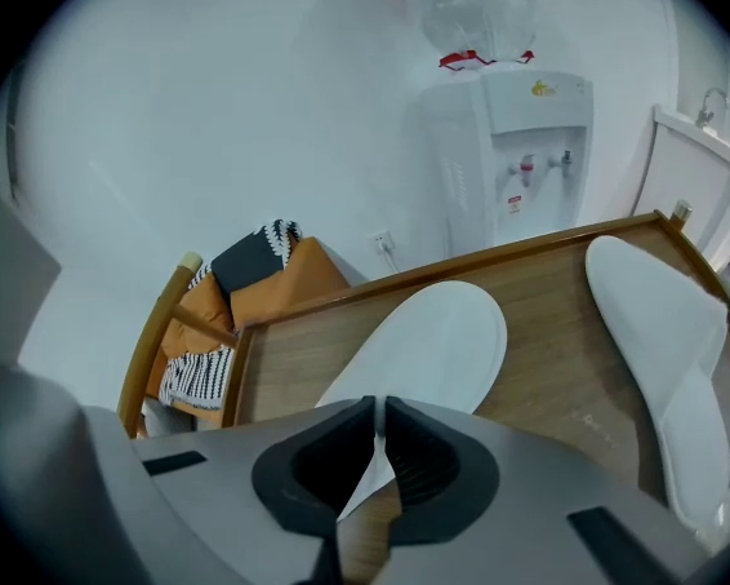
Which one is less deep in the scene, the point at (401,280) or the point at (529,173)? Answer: The point at (401,280)
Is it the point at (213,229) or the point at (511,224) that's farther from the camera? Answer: The point at (213,229)
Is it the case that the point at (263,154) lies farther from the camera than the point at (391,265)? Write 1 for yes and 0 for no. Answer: 0
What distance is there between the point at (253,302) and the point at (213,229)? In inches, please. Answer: 15.4 inches
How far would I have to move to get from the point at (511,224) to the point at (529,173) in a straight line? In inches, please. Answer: 5.8 inches
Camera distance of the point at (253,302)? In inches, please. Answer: 30.8 inches
